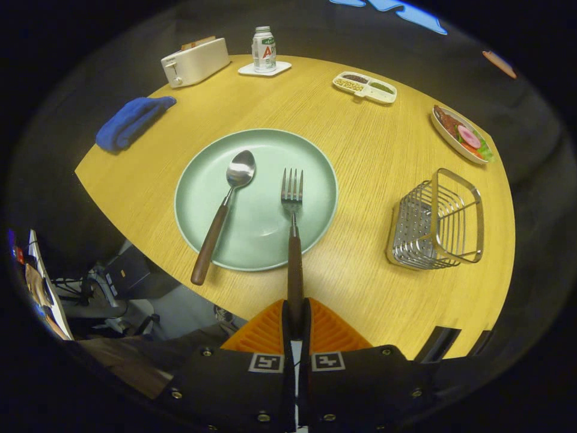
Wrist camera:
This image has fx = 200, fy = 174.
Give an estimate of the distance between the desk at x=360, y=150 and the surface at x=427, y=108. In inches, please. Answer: It comes to 15.0 in.
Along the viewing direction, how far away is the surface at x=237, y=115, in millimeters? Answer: Estimated at 333 mm.
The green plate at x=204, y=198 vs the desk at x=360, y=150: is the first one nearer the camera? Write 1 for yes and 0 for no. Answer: 1
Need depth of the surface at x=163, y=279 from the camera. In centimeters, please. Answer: It's 73.5 cm away.
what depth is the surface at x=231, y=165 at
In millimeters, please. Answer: 259 mm.
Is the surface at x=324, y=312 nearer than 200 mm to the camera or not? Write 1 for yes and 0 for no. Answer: 1
